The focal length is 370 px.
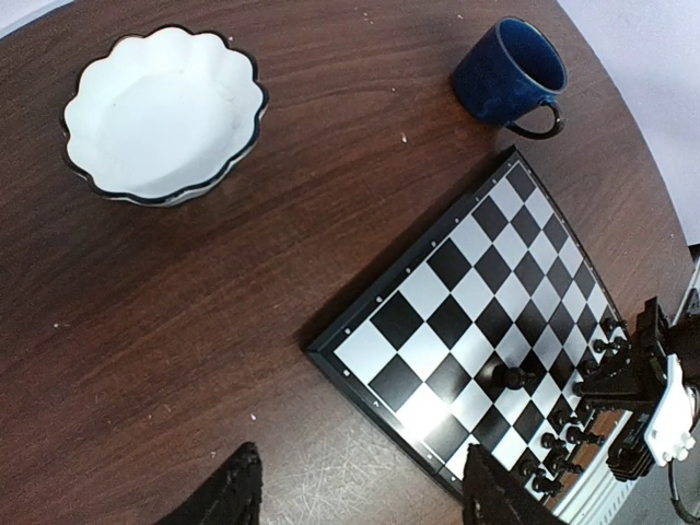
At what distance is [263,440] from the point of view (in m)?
0.230

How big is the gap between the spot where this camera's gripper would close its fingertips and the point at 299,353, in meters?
0.161

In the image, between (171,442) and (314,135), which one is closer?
(171,442)

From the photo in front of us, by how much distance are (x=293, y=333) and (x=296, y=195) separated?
0.327 ft

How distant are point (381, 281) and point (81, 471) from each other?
25.9 cm

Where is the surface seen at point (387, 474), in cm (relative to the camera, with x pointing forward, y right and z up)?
(25.5, 2.1, -15.4)

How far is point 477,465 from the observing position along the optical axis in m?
0.081

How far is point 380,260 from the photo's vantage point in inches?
10.99

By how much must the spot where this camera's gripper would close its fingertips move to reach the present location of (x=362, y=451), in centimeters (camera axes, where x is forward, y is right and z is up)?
(15.9, 0.1, -7.9)

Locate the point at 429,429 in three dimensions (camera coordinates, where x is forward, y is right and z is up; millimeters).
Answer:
(255, 52, -116)

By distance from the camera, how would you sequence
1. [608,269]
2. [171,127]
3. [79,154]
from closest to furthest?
[79,154] → [171,127] → [608,269]

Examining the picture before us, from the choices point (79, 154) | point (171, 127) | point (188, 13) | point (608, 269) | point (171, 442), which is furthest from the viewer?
point (608, 269)

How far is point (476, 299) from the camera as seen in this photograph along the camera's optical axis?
0.285m

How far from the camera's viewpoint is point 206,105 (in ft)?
0.789

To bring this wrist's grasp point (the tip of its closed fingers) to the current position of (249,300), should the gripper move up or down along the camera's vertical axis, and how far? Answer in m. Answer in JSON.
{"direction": "up", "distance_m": 0.035}

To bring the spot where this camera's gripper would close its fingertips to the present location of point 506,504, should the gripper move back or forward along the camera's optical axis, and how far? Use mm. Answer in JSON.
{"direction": "back", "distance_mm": 31}

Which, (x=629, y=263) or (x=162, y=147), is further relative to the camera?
(x=629, y=263)

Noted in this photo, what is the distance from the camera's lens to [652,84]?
17.88 inches

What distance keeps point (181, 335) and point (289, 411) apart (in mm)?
90

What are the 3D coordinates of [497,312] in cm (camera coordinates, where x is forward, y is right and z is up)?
(29.1, 11.4, -3.2)

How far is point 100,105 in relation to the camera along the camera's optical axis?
0.203 metres

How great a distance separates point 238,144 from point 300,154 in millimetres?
60

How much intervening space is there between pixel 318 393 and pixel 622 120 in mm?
627

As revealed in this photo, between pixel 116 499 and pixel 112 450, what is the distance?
38 mm

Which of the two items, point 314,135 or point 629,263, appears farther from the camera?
point 629,263

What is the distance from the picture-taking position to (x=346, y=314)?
0.248 metres

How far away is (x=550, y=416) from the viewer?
29.9 centimetres
